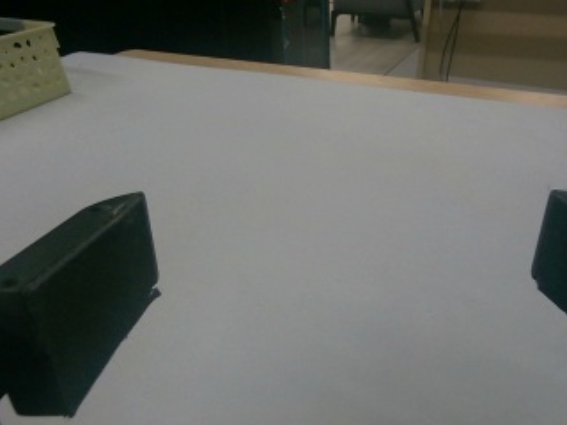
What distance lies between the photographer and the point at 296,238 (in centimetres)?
25.5

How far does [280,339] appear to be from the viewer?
195 millimetres

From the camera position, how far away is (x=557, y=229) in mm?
79

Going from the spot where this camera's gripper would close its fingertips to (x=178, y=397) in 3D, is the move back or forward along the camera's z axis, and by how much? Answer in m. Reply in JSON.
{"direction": "forward", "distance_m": 0.066}

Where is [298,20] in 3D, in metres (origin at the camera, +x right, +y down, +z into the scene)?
(0.073, -0.889, 1.774)

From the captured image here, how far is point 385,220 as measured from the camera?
0.856ft

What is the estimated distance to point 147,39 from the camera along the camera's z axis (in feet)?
4.067

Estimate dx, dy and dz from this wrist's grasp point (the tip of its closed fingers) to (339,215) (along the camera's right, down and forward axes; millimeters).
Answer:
(21, -5, 160)

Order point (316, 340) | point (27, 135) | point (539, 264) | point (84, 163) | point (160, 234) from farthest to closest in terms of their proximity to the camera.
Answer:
point (27, 135), point (84, 163), point (160, 234), point (316, 340), point (539, 264)

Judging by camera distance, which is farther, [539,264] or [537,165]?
[537,165]

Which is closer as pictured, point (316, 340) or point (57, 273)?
point (57, 273)

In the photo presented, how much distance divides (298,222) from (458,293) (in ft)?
0.370

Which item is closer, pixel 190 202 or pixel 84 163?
pixel 190 202

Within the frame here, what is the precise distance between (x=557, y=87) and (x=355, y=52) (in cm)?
188.3

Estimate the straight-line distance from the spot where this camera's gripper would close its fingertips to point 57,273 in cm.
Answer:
7.3

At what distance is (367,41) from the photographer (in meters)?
3.157

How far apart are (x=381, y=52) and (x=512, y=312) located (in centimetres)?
305.8

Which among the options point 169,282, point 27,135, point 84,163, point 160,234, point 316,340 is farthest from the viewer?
point 27,135

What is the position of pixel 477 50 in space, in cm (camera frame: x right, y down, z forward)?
(71.3, -59.6, 135.0)

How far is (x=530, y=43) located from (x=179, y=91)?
130.5cm

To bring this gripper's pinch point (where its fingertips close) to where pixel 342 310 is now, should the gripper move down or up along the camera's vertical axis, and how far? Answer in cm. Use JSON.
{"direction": "down", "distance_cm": 4.6}

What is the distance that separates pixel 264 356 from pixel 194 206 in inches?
5.67

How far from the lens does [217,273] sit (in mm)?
236

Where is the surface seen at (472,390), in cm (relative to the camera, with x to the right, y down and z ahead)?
(8.4, 7.9, 16.4)

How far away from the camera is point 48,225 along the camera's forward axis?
29.8 centimetres

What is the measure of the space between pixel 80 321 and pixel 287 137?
32.8 centimetres

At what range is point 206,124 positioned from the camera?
422 mm
